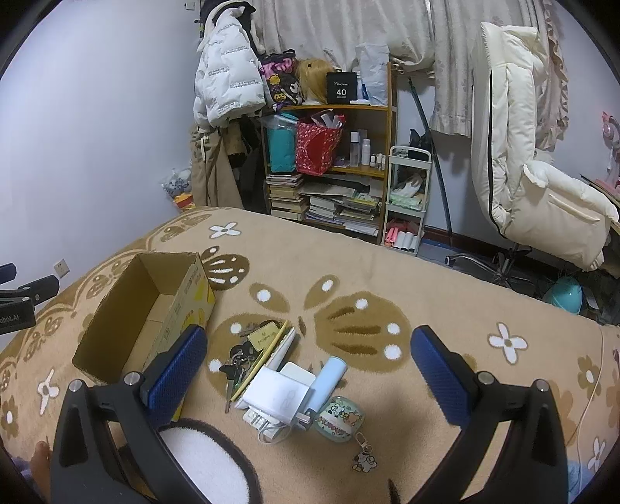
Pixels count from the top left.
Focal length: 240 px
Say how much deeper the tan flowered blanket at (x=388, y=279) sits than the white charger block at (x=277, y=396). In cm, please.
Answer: 22.6 cm
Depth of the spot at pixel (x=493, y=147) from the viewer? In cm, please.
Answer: 46.9 cm
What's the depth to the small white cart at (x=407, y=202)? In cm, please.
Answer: 101.9 cm
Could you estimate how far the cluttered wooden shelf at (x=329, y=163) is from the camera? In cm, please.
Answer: 106.9 cm
